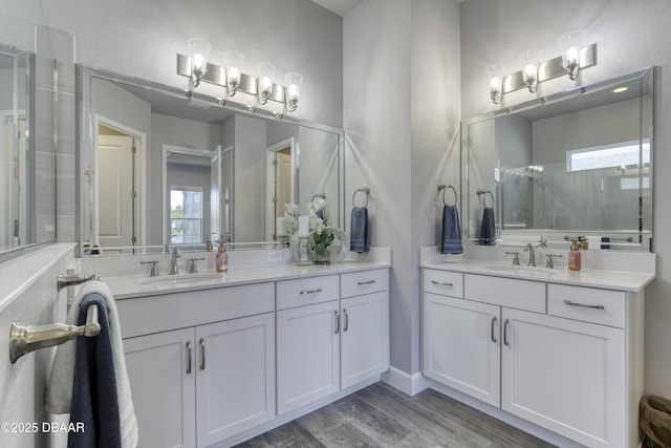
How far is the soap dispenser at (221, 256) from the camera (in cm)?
197.1
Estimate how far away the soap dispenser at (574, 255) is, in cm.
192.7
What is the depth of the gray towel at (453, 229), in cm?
236.1
